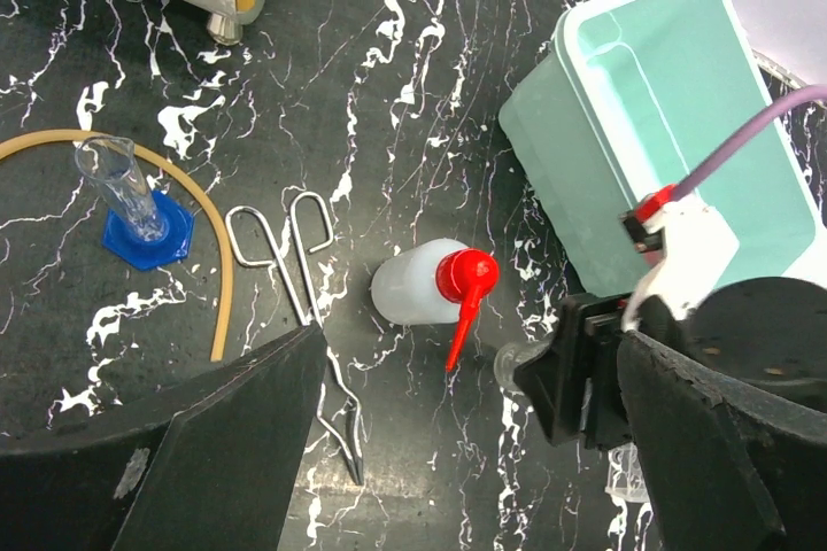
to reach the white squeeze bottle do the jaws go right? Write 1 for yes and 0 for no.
0
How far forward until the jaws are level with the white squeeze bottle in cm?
12.5 centimeters
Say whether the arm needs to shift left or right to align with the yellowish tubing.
left
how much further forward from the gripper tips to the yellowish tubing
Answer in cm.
19.7 centimeters
